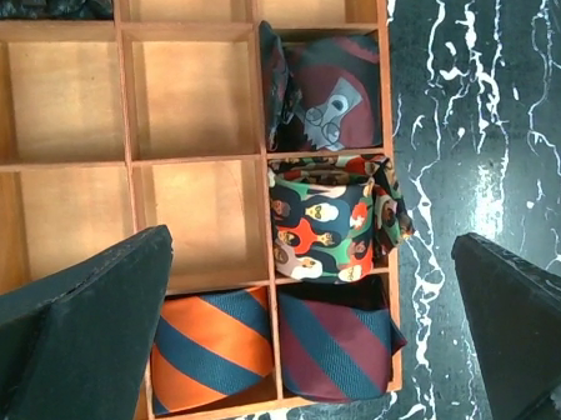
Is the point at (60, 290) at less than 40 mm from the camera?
no
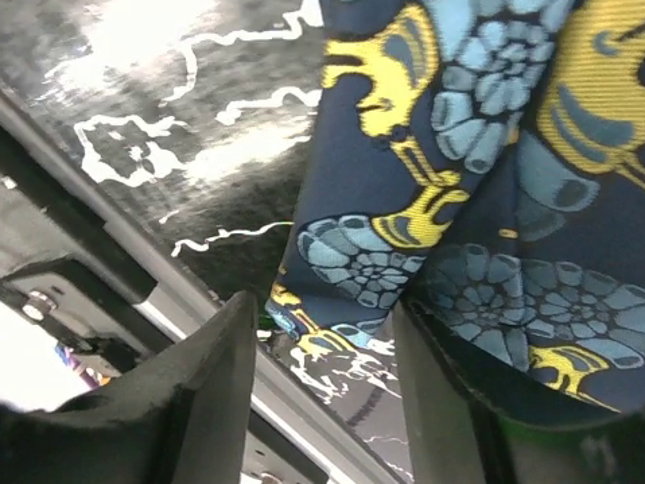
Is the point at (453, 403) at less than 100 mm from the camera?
yes
